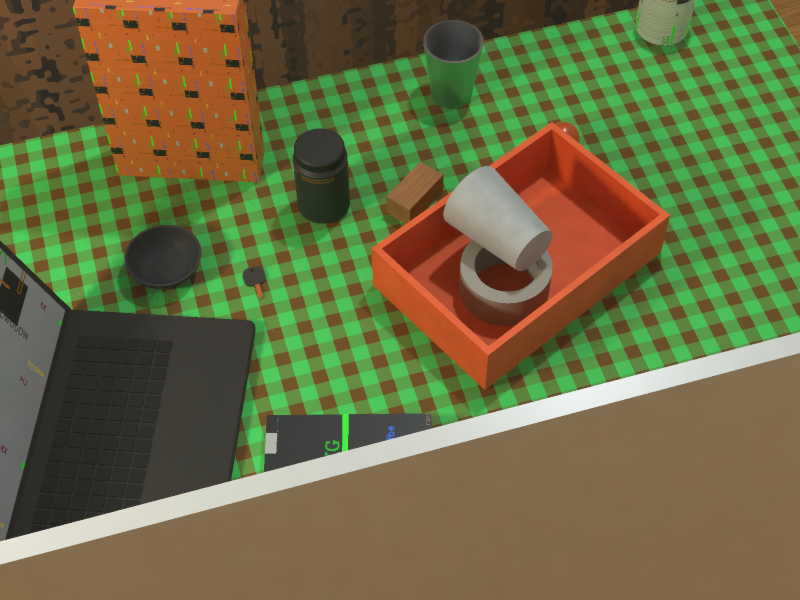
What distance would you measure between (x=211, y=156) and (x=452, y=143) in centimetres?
31.7

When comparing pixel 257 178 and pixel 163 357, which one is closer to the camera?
pixel 163 357

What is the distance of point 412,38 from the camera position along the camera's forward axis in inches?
88.55

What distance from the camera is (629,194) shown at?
1674 mm

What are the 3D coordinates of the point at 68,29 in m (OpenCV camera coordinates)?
(-0.489, -0.399, 2.028)

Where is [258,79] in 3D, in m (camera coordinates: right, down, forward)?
(-0.229, -0.357, 2.223)

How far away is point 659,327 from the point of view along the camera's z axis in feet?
5.396

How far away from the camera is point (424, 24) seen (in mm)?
2231

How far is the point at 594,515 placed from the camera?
1.362m

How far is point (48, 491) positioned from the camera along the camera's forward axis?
151.0 cm

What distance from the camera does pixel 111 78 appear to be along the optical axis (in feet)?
5.361

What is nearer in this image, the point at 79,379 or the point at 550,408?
the point at 550,408

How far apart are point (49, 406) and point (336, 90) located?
23.33 inches

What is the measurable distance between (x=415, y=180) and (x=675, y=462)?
1.876 ft

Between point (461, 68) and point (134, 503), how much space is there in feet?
2.274

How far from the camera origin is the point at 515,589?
1461 millimetres

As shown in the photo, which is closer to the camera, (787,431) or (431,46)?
(787,431)
